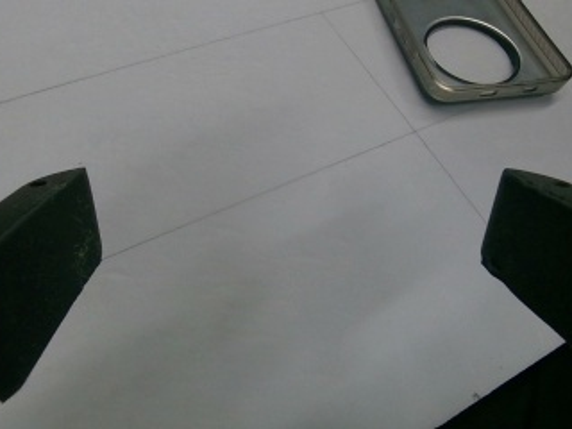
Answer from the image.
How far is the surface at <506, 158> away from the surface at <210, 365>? Approx. 16.7 centimeters.
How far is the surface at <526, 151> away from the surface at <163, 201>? Approx. 17.7 centimeters.
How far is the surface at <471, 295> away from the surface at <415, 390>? Approx. 4.6 centimeters.
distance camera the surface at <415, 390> Approx. 14.2 centimeters.
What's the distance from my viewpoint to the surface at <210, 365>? Approx. 13.6 centimeters.
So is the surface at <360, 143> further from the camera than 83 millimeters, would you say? Yes.
